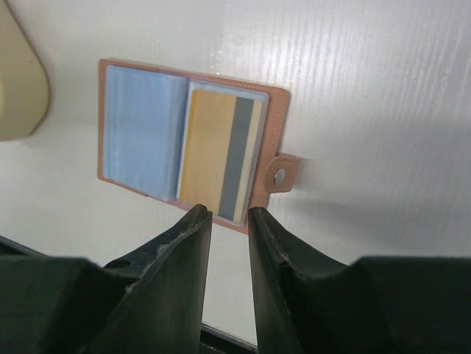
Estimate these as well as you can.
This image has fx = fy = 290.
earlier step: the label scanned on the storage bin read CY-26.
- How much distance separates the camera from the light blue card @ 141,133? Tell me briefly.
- I'd say 0.222 metres.
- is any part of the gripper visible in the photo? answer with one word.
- yes
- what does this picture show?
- an open brown wallet-like holder with a snap tab lies on a pale shiny surface, with two dark gripper fingers in front of it and part of a beige object at the left edge.
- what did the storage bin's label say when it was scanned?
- the storage bin's label said CY-26.
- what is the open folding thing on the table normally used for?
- holding cards
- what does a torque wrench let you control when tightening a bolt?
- how much torque is applied
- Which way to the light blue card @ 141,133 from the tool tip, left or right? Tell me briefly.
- I'd say left.
